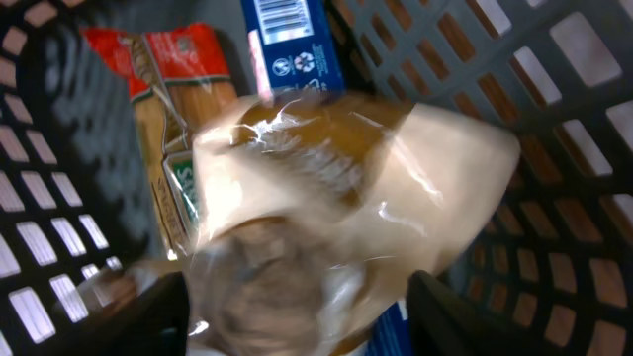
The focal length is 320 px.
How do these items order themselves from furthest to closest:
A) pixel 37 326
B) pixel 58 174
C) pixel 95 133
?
1. pixel 95 133
2. pixel 58 174
3. pixel 37 326

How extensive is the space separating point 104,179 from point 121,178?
0.49 inches

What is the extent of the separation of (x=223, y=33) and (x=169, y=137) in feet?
0.34

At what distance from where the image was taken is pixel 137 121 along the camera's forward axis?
23.1 cm

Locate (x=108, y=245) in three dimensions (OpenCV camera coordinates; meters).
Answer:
(-0.145, 0.049, 0.224)

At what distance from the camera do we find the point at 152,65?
229mm

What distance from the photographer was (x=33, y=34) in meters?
0.24

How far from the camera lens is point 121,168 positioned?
254 mm

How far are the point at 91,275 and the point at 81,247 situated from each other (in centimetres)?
2.0

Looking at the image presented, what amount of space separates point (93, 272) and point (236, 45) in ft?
0.64

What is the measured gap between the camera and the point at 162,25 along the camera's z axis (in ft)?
0.87

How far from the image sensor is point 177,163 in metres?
0.23

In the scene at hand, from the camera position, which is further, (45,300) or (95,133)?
(95,133)

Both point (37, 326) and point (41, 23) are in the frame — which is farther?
point (41, 23)

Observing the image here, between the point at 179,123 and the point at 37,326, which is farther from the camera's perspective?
the point at 179,123

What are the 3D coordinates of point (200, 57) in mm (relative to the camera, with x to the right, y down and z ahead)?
(-86, -90, 242)

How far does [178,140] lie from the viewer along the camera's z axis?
0.23 metres

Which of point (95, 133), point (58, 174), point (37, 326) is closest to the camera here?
point (37, 326)

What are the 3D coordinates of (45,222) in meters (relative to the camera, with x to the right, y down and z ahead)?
(-0.160, 0.028, 0.189)

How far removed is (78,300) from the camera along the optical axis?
176mm

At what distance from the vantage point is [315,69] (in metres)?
0.20

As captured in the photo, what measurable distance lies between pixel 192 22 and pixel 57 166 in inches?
6.01

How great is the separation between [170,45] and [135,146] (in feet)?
0.28
